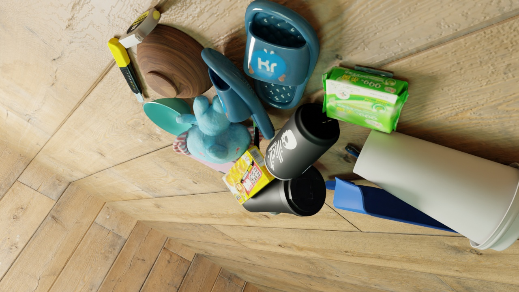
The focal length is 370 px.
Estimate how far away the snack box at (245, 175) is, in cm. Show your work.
Opposite edges: (227, 186), (263, 156)
Actual size ≈ 9.8 cm
Size in pixels = √((263 − 227)² + (186 − 156)²) = 47 px
Depth = focal length × actual size / size in pixels = 370 × 9.8 / 47 = 77.1 cm
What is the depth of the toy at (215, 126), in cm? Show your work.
Opposite edges: (175, 139), (251, 139)
Actual size ≈ 14.7 cm
Size in pixels = 251 − 175 = 76 px
Depth = focal length × actual size / size in pixels = 370 × 14.7 / 76 = 71.6 cm
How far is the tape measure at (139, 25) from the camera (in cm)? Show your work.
Opposite edges: (158, 10), (124, 47)
Actual size ≈ 7.5 cm
Size in pixels = √((158 − 124)² + (47 − 10)²) = 50 px
Depth = focal length × actual size / size in pixels = 370 × 7.5 / 50 = 55.5 cm
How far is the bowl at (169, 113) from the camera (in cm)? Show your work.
Opposite edges: (143, 109), (190, 109)
Actual size ≈ 10.1 cm
Size in pixels = 190 − 143 = 47 px
Depth = focal length × actual size / size in pixels = 370 × 10.1 / 47 = 79.5 cm
